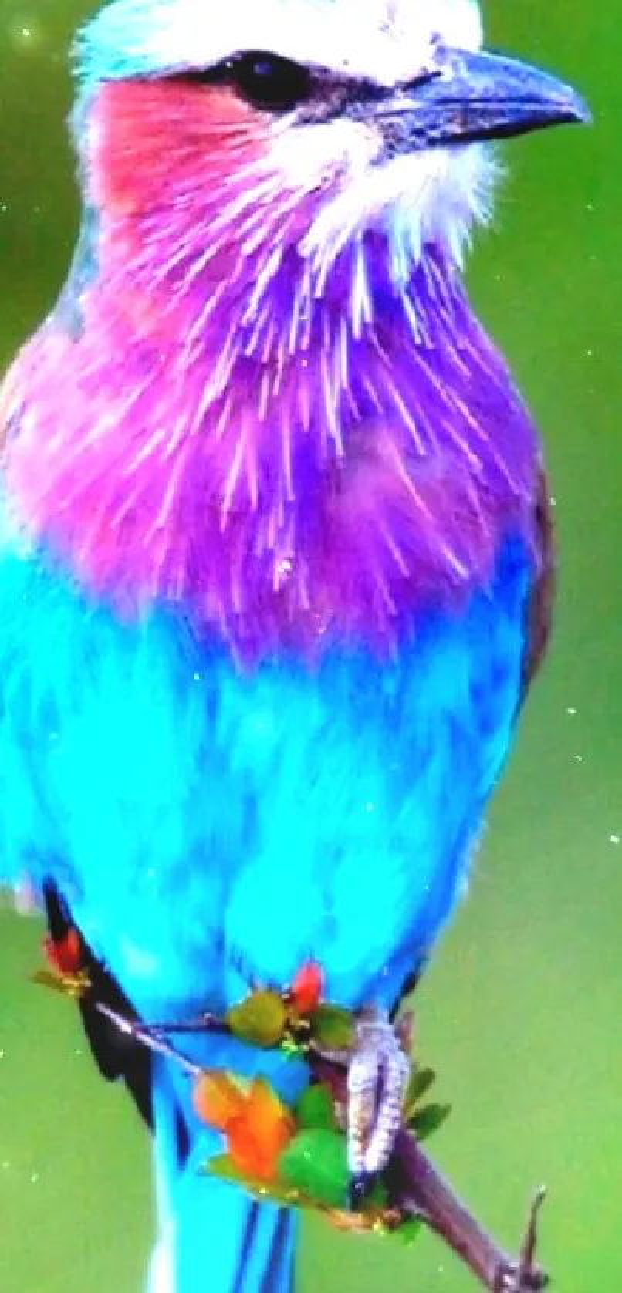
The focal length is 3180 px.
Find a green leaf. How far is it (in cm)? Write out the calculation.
Position in the image: (250, 1182)
Edges: (207, 1162), (300, 1202)
Apparent size = sqrt((300 - 207)**2 + (1202 - 1162)**2) = 101 px
Actual size ~ 1.6 cm
Distance = focal length * actual size / apparent size = 3180 * 1.6 / 101 = 50.4 cm
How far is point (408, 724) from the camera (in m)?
0.532
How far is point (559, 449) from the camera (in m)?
0.563
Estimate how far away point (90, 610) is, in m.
0.522
